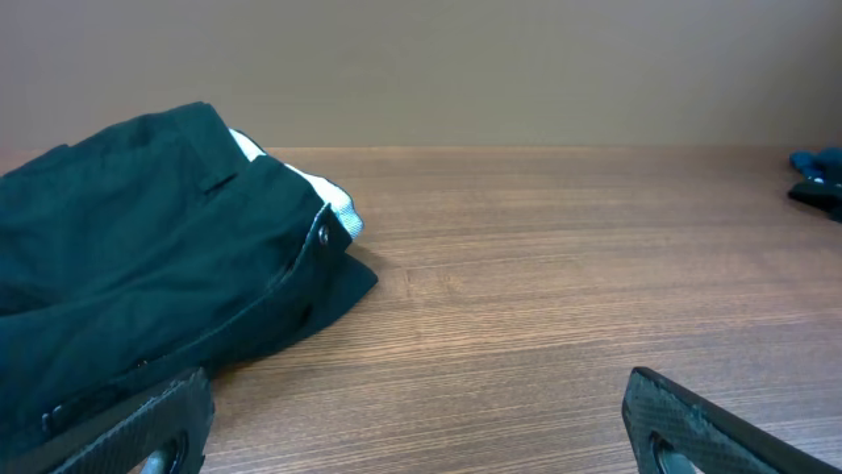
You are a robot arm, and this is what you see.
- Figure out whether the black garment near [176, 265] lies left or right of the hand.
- Left
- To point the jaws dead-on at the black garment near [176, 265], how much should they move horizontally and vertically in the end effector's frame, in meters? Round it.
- 0.15 m left; 0.06 m down
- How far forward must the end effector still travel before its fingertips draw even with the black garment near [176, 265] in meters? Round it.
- 0.16 m
